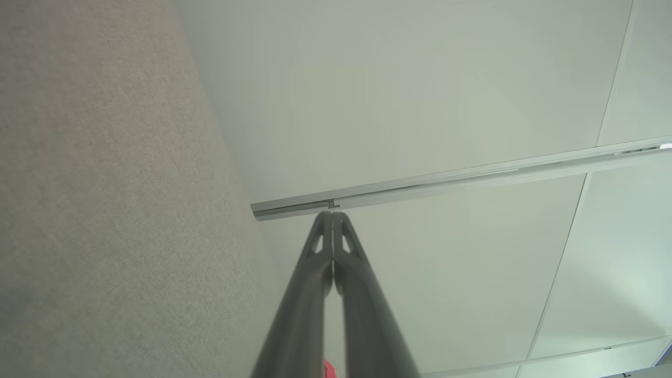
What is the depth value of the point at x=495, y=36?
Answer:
Maybe 22 in.
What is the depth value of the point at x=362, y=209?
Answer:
Maybe 30 in.
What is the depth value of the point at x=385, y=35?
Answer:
Maybe 22 in.
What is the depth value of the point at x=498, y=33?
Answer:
Maybe 22 in.
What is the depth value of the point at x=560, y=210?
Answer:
Maybe 32 in.
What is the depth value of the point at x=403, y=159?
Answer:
Maybe 27 in.
